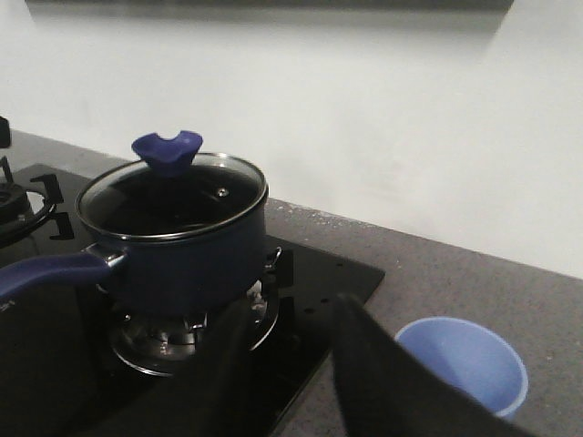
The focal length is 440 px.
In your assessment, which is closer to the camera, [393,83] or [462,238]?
[393,83]

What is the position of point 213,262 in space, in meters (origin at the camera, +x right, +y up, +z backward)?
(-0.067, -0.044, -0.364)

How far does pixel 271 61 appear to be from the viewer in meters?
0.598

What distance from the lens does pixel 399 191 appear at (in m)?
0.583

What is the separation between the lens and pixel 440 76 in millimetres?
491

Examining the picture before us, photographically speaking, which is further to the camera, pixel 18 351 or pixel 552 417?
pixel 18 351

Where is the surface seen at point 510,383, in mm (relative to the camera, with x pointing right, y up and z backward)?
(136, -110, -284)

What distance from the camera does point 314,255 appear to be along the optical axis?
0.560 metres

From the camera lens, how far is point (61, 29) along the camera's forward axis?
0.802 metres

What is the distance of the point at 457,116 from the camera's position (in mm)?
499

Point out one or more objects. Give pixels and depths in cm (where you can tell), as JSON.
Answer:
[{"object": "blue knob", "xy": [166, 151], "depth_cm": 39.4}, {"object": "glass lid", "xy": [174, 195]}, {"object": "pot", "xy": [187, 256], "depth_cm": 35.2}]

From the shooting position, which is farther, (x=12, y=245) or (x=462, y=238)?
(x=12, y=245)

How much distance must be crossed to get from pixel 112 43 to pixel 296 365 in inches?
24.34

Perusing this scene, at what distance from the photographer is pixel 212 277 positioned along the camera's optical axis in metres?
0.371

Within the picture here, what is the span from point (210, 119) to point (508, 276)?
47.6 centimetres

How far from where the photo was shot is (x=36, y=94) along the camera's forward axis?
0.938 meters

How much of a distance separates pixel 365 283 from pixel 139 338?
246 millimetres

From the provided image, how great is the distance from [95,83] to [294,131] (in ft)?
1.405
